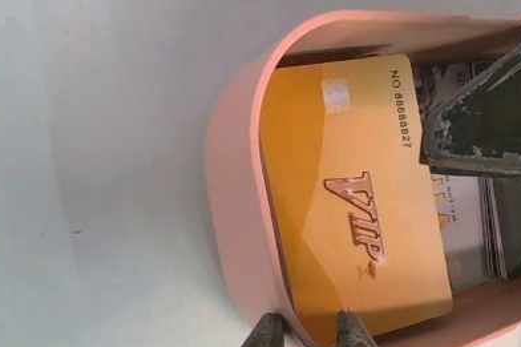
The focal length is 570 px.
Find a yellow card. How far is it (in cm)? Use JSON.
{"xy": [339, 126], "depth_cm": 17.9}
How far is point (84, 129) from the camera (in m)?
0.16
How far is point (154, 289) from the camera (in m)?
0.17
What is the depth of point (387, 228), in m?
0.19
